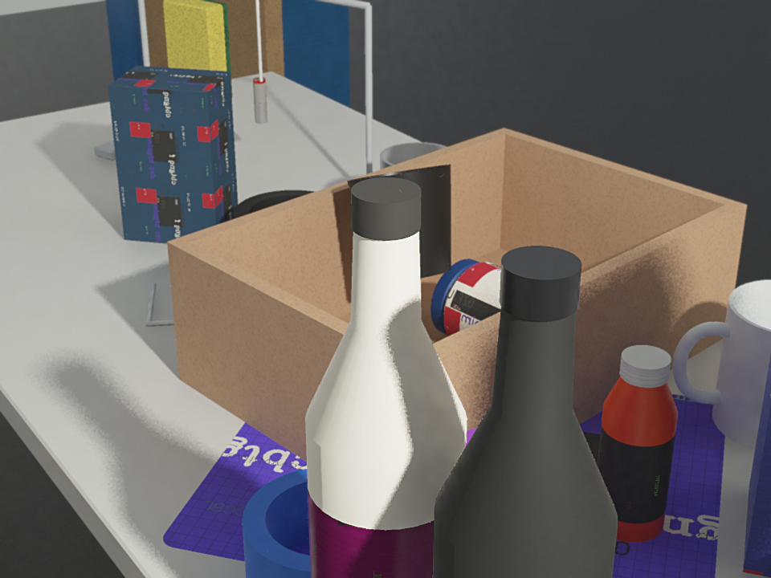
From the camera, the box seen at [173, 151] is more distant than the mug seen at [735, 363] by 285 mm.
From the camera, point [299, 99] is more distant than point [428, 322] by 573 mm.
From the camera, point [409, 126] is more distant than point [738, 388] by 2892 mm.
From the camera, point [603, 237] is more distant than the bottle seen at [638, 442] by 332 mm.
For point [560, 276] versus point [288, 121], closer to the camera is point [560, 276].
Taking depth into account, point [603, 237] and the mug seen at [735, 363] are 242 mm apart.
